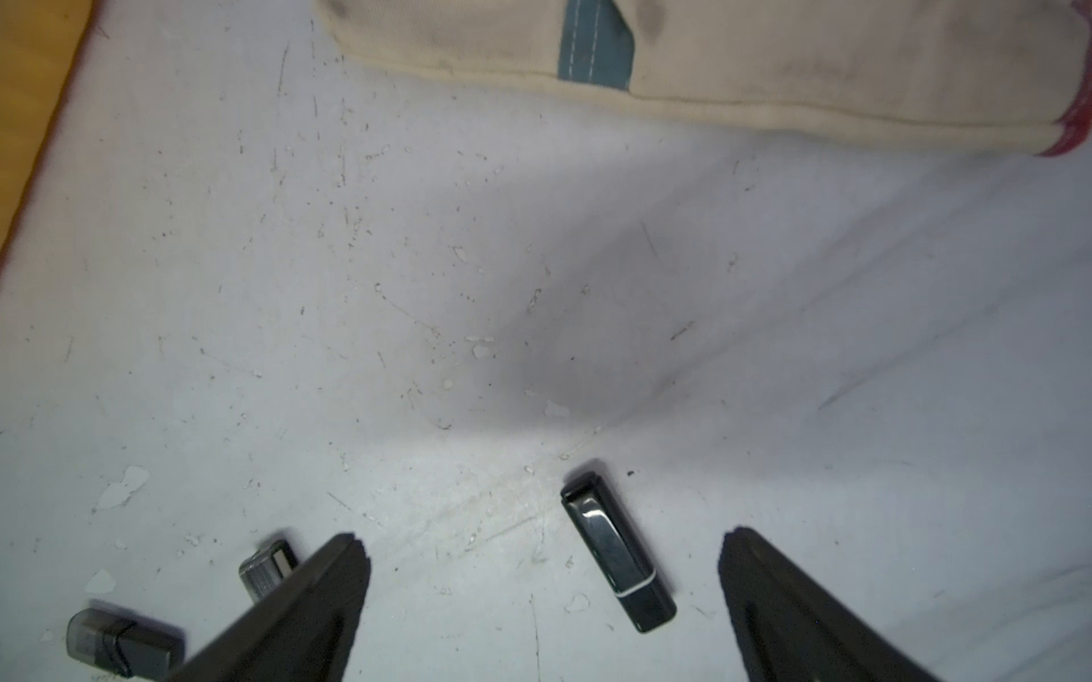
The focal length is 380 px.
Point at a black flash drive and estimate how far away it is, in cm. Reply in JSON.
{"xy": [589, 503], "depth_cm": 13.9}
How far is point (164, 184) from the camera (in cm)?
16.2
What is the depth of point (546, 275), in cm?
14.3
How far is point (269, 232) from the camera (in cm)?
15.7
